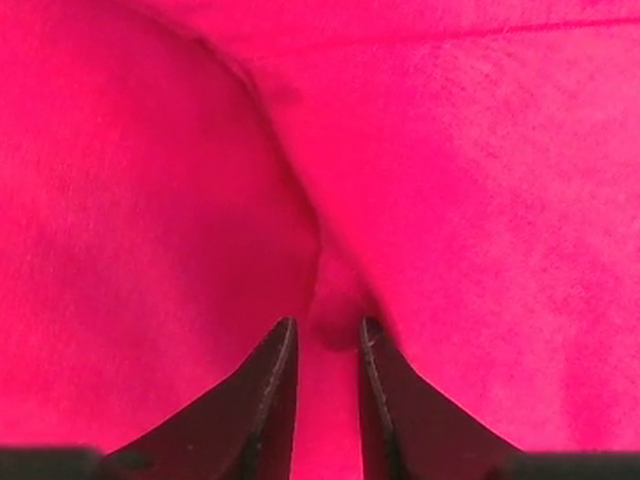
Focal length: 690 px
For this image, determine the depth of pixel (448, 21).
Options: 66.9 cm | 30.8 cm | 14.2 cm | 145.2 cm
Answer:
14.2 cm
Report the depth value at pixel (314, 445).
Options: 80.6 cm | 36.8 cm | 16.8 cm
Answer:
16.8 cm
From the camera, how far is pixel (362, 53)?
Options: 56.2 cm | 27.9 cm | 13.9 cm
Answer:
13.9 cm
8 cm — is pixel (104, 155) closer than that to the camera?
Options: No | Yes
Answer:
No
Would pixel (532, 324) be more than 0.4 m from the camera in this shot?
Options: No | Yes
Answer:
No
